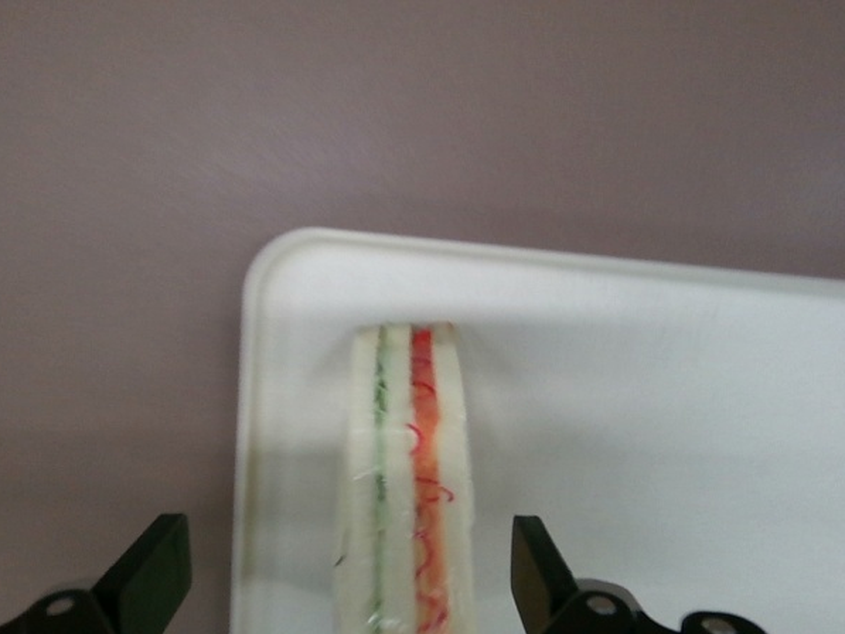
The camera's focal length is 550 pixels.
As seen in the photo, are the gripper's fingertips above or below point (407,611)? Above
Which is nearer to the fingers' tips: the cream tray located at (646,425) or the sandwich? The sandwich
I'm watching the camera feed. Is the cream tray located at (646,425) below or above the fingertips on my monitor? Above
